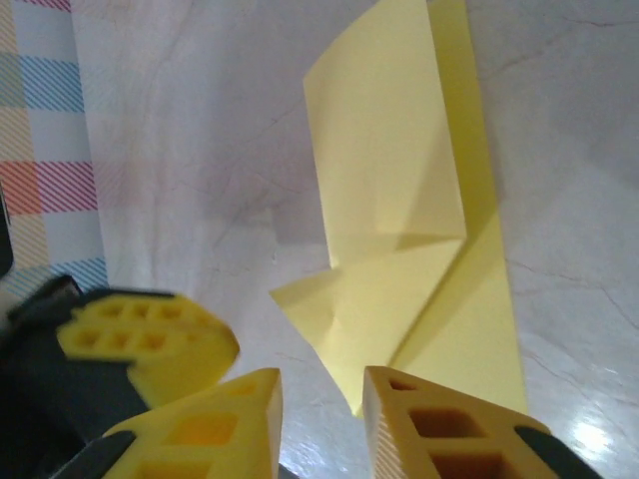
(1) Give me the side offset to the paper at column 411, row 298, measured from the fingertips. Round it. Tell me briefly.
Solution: 4 centimeters to the right or so.
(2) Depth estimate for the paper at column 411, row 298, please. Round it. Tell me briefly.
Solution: The camera is 19 centimeters from the paper at column 411, row 298.
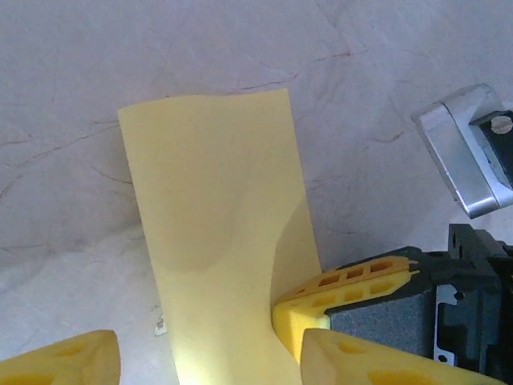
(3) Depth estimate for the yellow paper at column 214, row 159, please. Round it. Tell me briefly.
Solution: The camera is 17 centimeters from the yellow paper at column 214, row 159.
